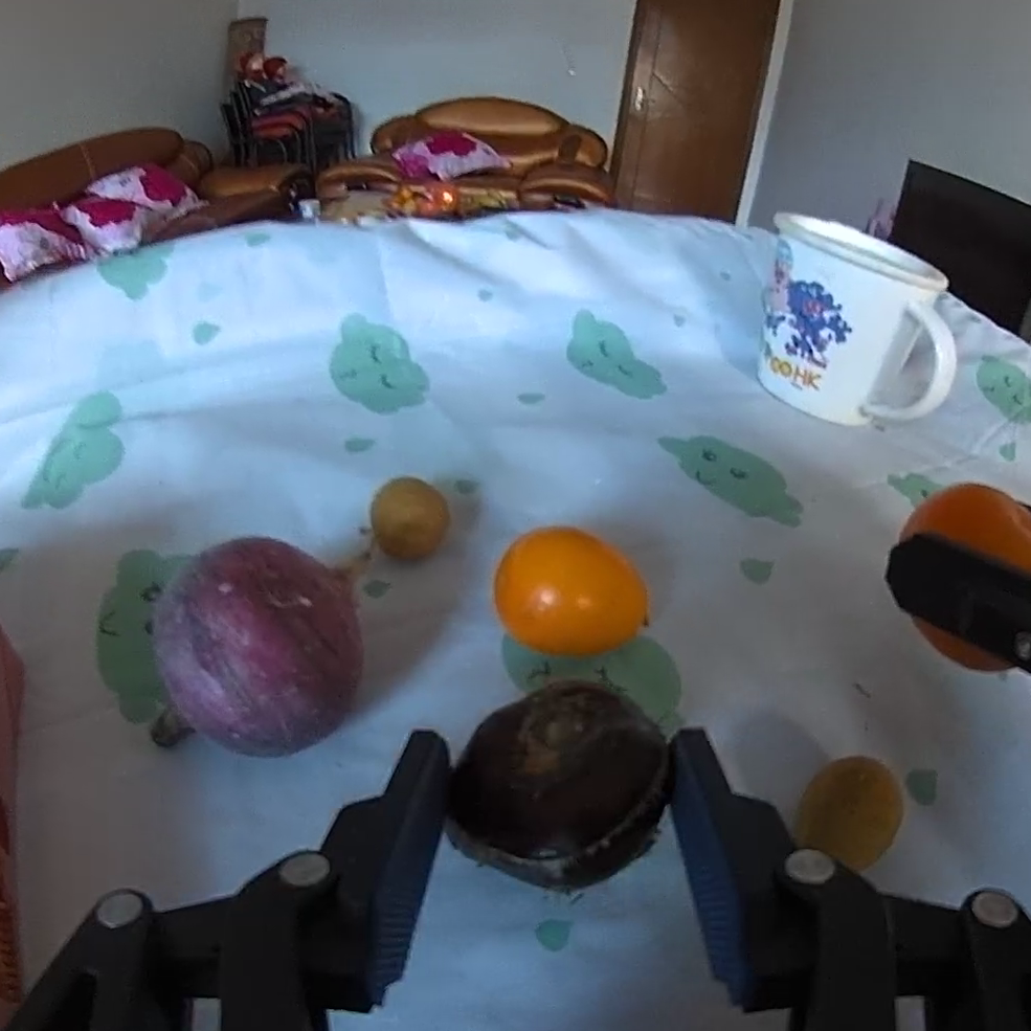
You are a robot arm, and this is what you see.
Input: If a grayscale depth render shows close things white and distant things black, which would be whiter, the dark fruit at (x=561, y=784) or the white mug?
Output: the dark fruit
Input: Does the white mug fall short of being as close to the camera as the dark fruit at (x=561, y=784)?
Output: yes
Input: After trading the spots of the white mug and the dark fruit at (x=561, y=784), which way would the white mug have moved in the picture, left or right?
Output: left
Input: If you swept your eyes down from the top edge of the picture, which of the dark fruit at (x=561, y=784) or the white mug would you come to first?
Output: the white mug
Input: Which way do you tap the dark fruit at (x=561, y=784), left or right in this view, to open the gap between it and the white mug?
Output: left
